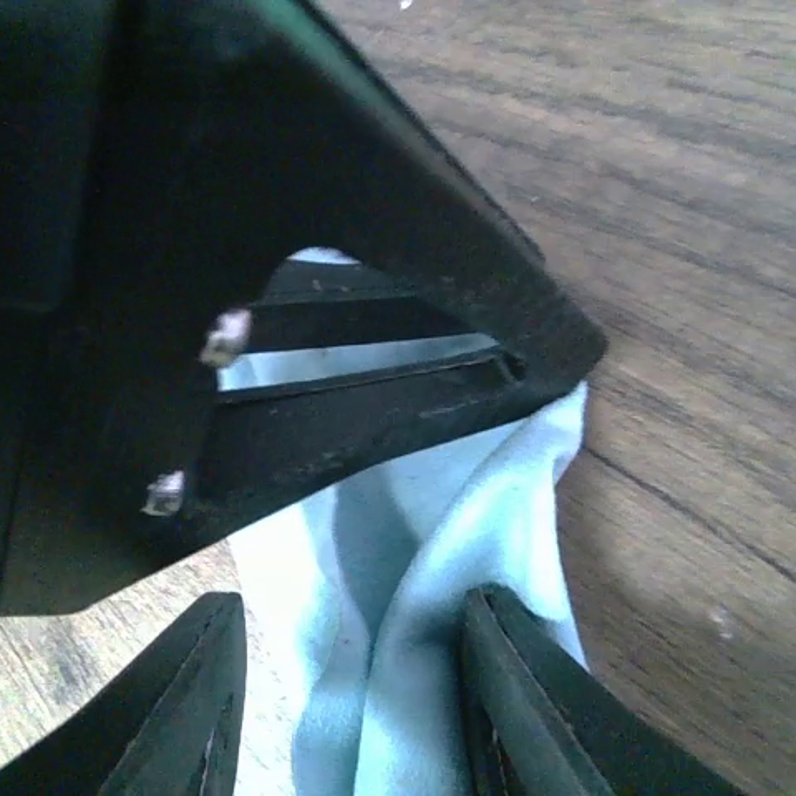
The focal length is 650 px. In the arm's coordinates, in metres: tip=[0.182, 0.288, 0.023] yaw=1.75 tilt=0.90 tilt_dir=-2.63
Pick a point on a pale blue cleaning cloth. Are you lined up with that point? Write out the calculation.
Pale blue cleaning cloth: pixel (357, 576)
Where the gripper would land if lowered straight down: (352, 631)
Error right in the picture ≈ -0.005 m
Error up in the picture ≈ 0.009 m
Picture right, in the arm's axes = (cos(yaw), sin(yaw)) = (cos(1.75), sin(1.75)) = (-0.178, 0.984)
Picture up, in the arm's axes = (-sin(yaw), cos(yaw)) = (-0.984, -0.178)
Move = error right · picture right + error up · picture up = -0.005 · (-0.178, 0.984) + 0.009 · (-0.984, -0.178) = (-0.008, -0.007) m
New position = tip + move = (0.182, 0.288) + (-0.008, -0.007) = (0.174, 0.281) m
Length of the move = √((-0.008)² + (-0.007)²) = 0.011 m
Lined up (within 0.02 m)? 0.011 < 0.02, so yes
